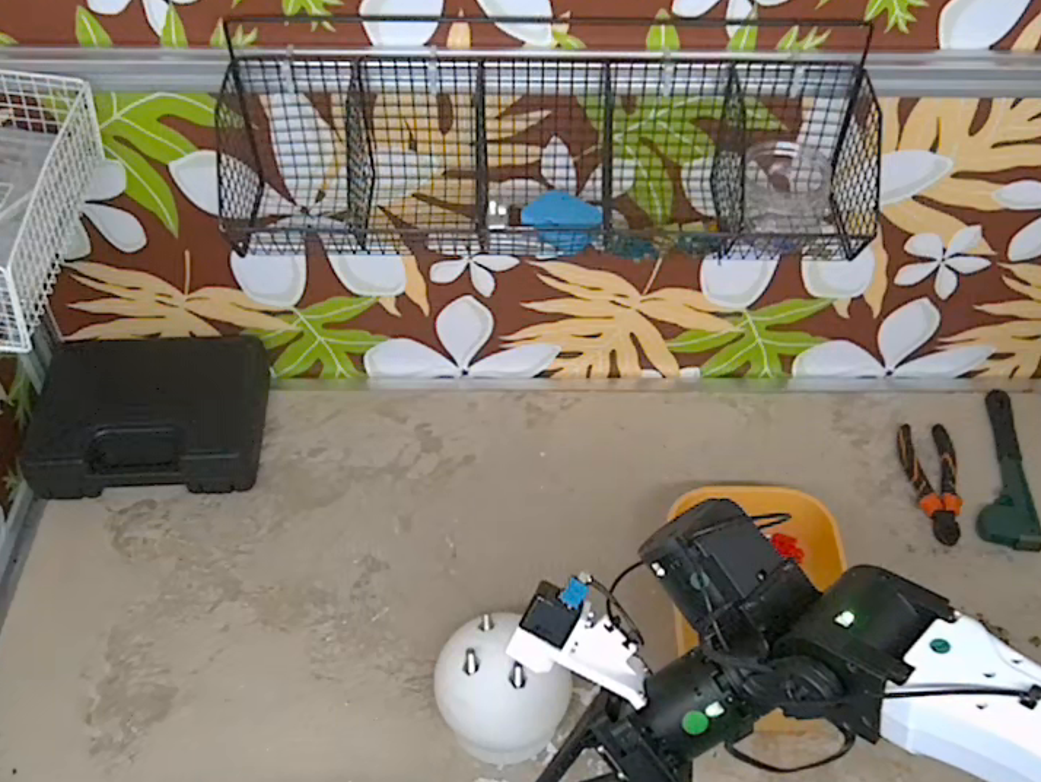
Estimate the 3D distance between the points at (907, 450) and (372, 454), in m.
0.579
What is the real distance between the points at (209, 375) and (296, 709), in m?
0.425
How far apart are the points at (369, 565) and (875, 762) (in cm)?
51.1
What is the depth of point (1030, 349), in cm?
123.0
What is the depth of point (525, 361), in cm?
125.1
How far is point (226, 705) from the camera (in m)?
0.984
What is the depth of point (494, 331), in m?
1.216
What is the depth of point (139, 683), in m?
0.990
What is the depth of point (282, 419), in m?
1.205
